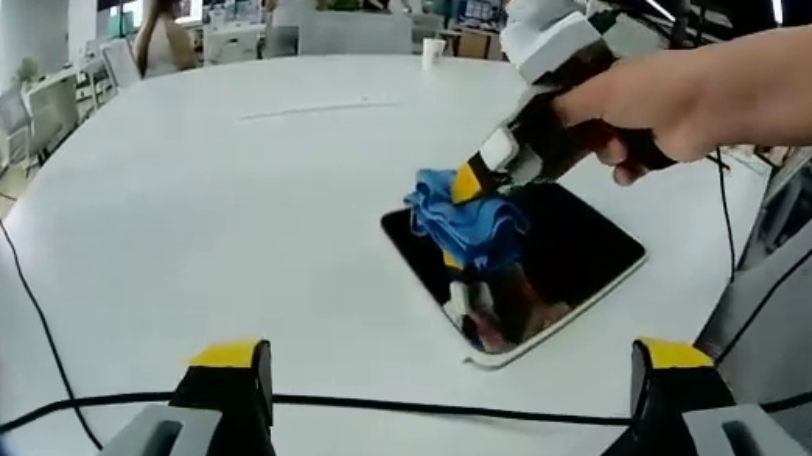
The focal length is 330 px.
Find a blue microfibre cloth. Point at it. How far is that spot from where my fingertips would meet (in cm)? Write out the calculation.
Where the fingertips would meet: at (439, 345), depth ≈ 12.4 cm
Blue microfibre cloth: at (481, 231), depth ≈ 25.6 cm
Ahead = object depth - fingertip depth = 25.6 - 12.4 = 13.2 cm
Right of the fingertips ≈ 3.0 cm
Down from the fingertips ≈ -4.1 cm
Total distance = sqrt(ahead^2 + right^2 + down^2) = sqrt(13.2^2 + 3.0^2 + (-4.1)^2) = 14.1 cm
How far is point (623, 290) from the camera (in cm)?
27.2
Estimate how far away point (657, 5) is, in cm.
397.8
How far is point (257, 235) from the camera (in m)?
0.263
